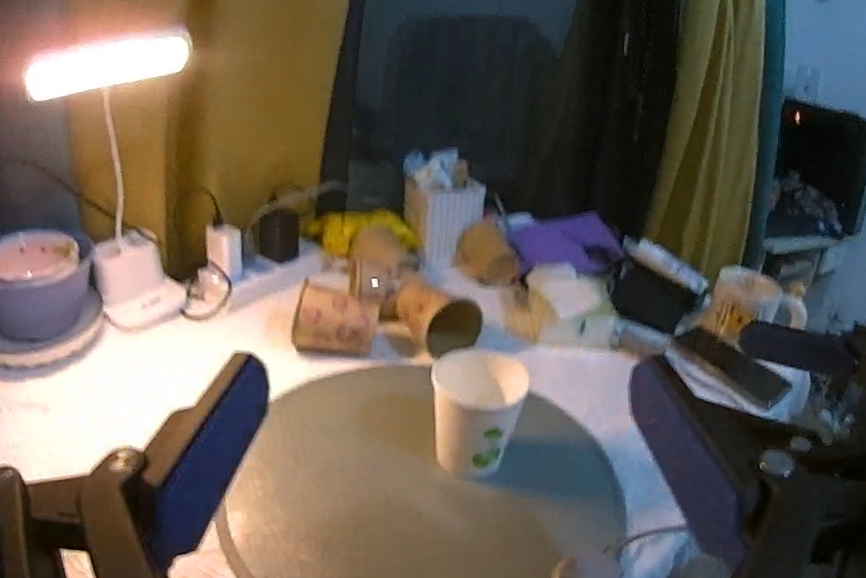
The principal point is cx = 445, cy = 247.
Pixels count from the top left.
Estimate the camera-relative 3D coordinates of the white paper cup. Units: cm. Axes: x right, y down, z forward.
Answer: (2.4, 12.1, 31.4)
